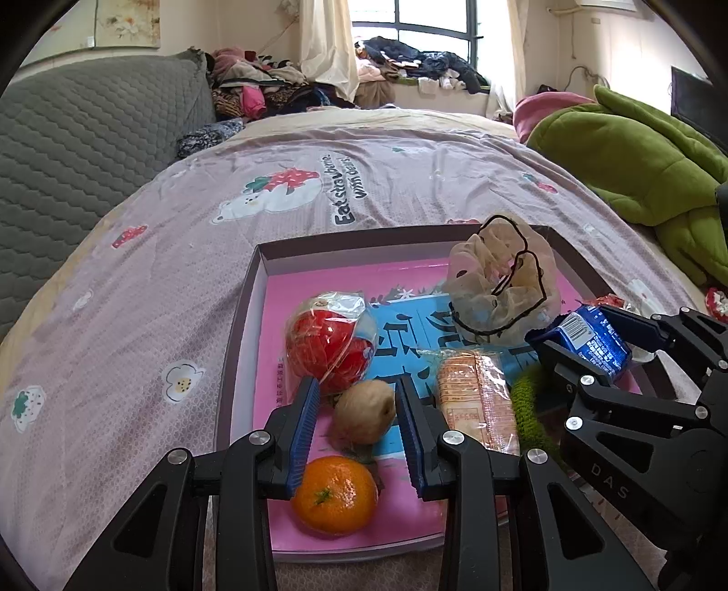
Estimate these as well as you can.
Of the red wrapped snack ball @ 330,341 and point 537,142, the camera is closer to the red wrapped snack ball @ 330,341.
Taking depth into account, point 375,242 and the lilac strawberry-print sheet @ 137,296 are 25.2 cm apart.
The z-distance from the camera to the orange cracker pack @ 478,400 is 12.5 cm.
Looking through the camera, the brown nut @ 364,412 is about 12.2 cm away.
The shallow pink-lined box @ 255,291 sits 20.6 cm from the camera.
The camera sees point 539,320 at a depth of 14.8 cm.
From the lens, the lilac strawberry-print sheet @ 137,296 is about 22.7 cm away.
